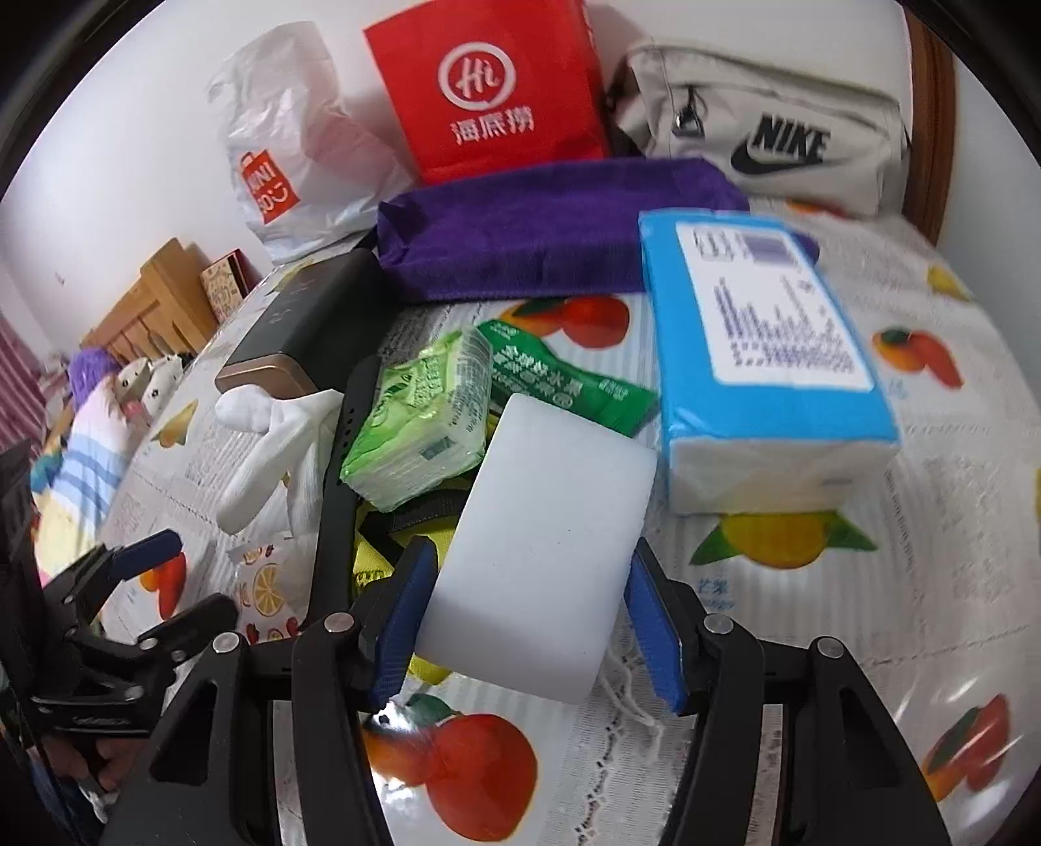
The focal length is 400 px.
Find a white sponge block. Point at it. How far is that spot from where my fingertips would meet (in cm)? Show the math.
Where the fingertips would meet: at (532, 552), depth ~ 12.9 cm
White sponge block: at (546, 554), depth ~ 10.3 cm
Ahead = object depth - fingertip depth = 10.3 - 12.9 = -2.6 cm
Right of the fingertips ~ 0.4 cm
Down from the fingertips ~ -0.7 cm
Total distance = sqrt(ahead**2 + right**2 + down**2) = sqrt((-2.6)**2 + 0.4**2 + (-0.7)**2) = 2.7 cm
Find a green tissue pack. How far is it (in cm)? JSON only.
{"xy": [423, 416], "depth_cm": 12.1}
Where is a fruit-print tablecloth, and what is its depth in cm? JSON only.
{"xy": [808, 586], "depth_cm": 12.0}
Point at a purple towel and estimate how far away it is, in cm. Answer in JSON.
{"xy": [554, 228], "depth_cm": 31.3}
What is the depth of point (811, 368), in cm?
11.0
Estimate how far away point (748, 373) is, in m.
0.12
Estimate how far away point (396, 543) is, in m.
0.14
